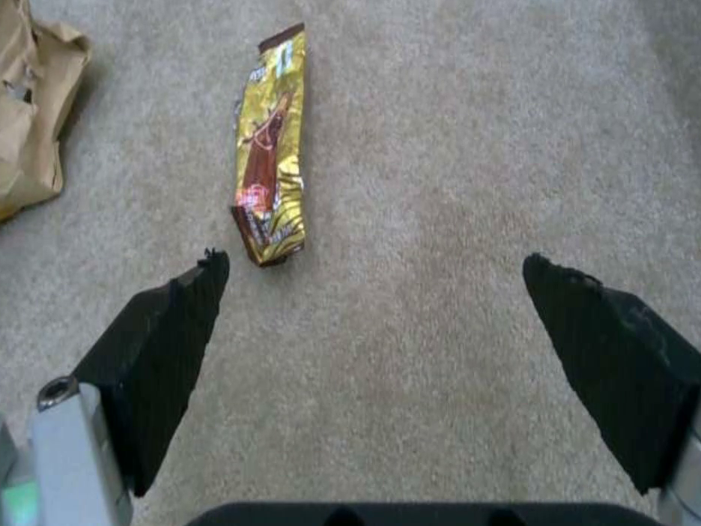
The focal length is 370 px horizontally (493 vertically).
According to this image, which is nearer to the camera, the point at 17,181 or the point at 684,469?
the point at 684,469

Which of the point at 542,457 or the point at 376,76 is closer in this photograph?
the point at 542,457

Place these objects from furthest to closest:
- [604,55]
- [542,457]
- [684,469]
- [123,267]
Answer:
[604,55] → [123,267] → [542,457] → [684,469]

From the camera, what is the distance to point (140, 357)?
0.07 m

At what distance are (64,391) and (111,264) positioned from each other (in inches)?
9.96

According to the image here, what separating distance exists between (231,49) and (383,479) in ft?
1.14

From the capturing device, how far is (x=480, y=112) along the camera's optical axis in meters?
0.33

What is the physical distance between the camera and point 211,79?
367 millimetres

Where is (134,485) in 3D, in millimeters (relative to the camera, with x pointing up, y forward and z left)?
(-35, 75, 45)

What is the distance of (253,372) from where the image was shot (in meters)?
0.24

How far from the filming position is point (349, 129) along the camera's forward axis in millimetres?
329

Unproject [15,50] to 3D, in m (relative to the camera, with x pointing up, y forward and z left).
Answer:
(0.138, 0.315, 0.289)

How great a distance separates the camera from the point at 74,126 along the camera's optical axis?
0.35 meters

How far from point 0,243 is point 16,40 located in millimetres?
134

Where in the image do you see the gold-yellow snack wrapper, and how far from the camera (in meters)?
(272,185), 0.276 meters

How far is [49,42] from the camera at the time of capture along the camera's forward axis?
33.5 centimetres

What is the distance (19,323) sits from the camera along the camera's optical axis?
26.4cm

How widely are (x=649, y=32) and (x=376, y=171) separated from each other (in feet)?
1.00
